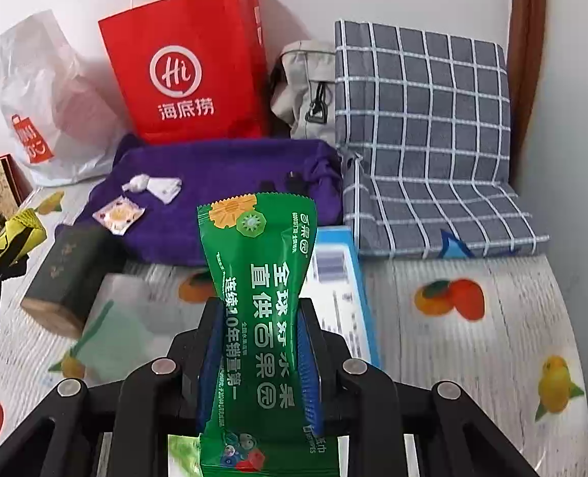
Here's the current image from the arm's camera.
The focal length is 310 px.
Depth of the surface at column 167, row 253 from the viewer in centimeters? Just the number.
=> 32.6
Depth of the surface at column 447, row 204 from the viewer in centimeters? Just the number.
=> 36.7
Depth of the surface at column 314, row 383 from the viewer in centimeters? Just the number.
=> 8.0
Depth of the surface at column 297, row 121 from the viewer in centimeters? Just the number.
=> 46.2
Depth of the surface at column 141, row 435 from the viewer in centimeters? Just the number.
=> 5.1
